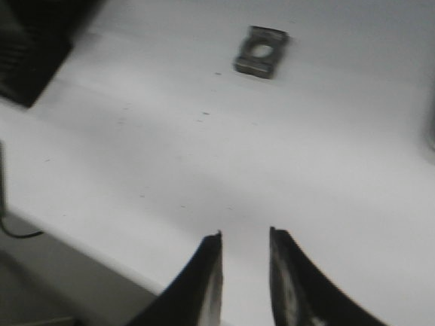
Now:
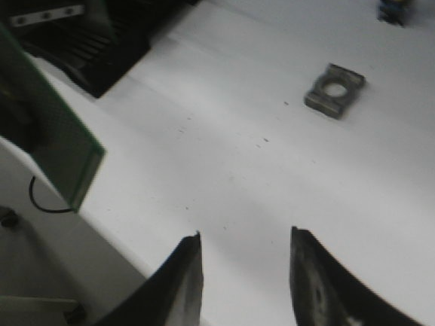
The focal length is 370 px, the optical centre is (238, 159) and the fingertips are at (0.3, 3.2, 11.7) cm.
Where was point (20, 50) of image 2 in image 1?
out of view
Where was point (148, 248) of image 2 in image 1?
[114, 243]
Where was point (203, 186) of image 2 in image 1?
[154, 171]
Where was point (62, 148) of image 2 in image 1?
out of view
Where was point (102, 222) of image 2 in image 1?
[60, 228]
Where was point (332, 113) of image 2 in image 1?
[262, 73]
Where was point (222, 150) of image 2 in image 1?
[165, 133]
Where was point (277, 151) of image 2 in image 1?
[219, 122]
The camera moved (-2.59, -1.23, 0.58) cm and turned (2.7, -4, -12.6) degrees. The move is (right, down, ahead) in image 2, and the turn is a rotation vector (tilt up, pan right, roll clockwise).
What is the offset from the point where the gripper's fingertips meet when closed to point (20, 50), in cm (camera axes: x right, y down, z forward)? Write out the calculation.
Match in image 1: out of view, so can't triangulate
Depth ≈ 14.5 cm
Right of the camera ≈ -8.4 cm
Down from the camera ≈ -4.2 cm
From the fingertips = (right, down, depth) − fingertips = (-8.4, -4.2, 14.5) − (0.3, 3.2, 11.7) = (-8.7, -7.4, 2.8) cm
Is that point where the fingertips would close? no
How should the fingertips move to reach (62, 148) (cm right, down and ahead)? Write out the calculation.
Match in image 1: out of view, so can't triangulate
Depth ≈ 15.5 cm
Right of the camera = (x − centre x) × depth / focal length = (62 − 238) × 15.5 / 370 = -7.4 cm
Down from the camera = (y − centre y) × depth / focal length = (148 − 159) × 15.5 / 370 = -0.5 cm
From the fingertips = (right, down, depth) − fingertips = (-7.4, -0.5, 15.5) − (0.3, 3.2, 11.7) = (-7.7, -3.7, 3.8) cm
Is that point where the fingertips would close? no
